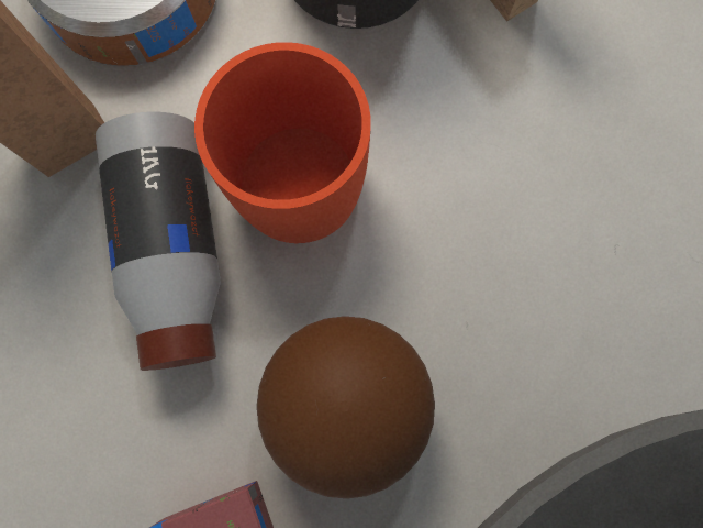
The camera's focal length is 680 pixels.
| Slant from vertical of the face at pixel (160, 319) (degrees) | 67 |
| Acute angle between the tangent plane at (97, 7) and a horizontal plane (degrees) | 0 |
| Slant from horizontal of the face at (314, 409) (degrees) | 19 |
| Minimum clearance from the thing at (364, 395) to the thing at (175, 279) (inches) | 0.9 |
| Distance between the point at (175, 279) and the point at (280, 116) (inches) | 3.5 |
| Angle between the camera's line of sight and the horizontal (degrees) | 79 |
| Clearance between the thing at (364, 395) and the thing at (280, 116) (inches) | 1.4 |
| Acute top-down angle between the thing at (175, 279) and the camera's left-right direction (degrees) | 79 |
